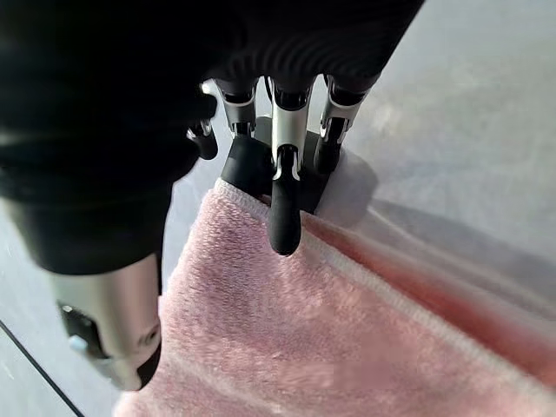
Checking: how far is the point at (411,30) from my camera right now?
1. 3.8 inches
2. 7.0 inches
2. 7.0 inches
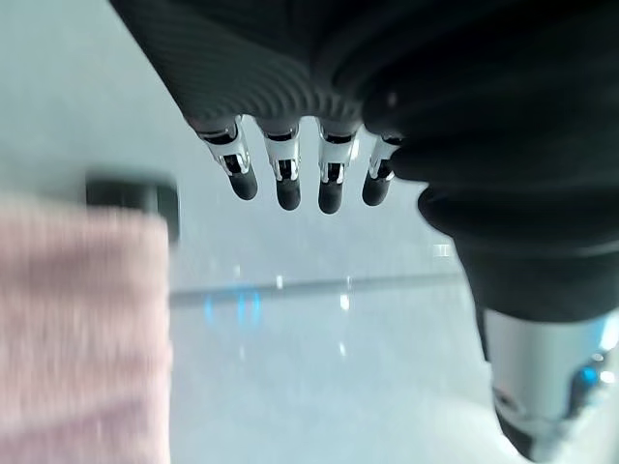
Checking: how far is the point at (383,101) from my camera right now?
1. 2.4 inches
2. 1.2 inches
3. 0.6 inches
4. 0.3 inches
1. 2.4 inches
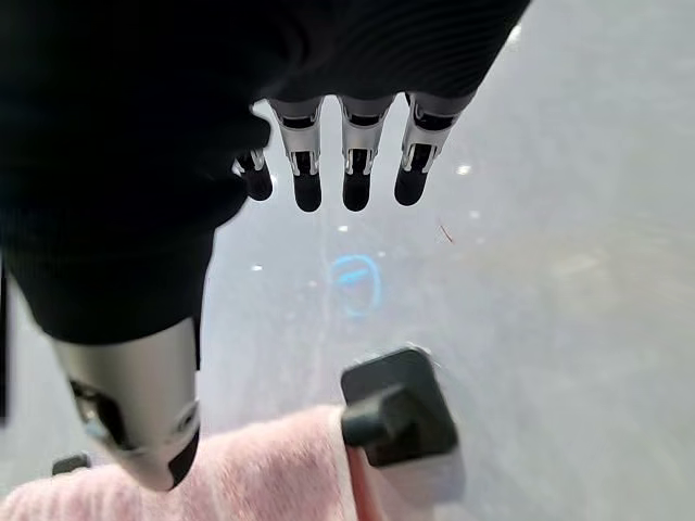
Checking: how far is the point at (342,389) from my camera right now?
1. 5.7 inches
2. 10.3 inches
2. 10.3 inches
